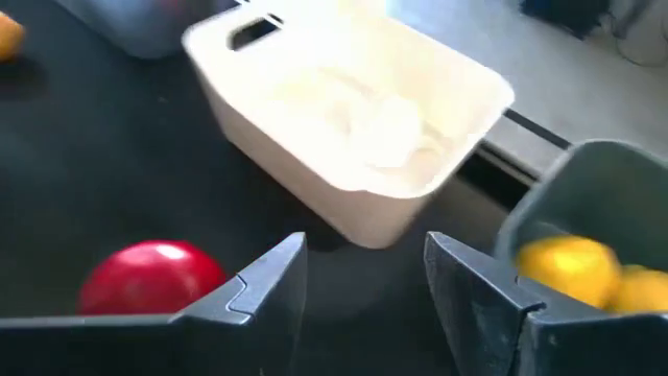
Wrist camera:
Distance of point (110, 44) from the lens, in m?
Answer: 0.339 metres
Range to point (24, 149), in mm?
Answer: 257 millimetres
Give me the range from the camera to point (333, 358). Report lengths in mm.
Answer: 197 millimetres
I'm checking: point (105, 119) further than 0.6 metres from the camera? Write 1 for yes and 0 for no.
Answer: 0
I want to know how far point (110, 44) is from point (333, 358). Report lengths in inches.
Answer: 14.4 inches
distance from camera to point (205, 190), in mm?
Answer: 252 millimetres
